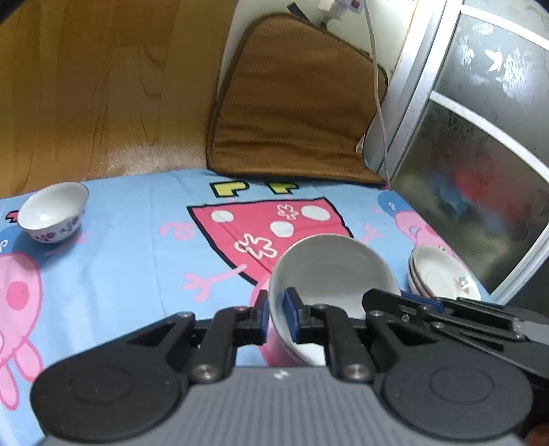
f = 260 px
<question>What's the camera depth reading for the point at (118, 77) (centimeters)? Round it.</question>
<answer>Maybe 27 centimeters.</answer>
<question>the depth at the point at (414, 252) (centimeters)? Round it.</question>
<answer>About 28 centimeters.</answer>
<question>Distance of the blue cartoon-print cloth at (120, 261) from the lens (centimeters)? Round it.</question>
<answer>About 21 centimeters from the camera.</answer>
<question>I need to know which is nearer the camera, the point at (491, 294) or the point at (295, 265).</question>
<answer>The point at (295, 265) is nearer the lens.</answer>
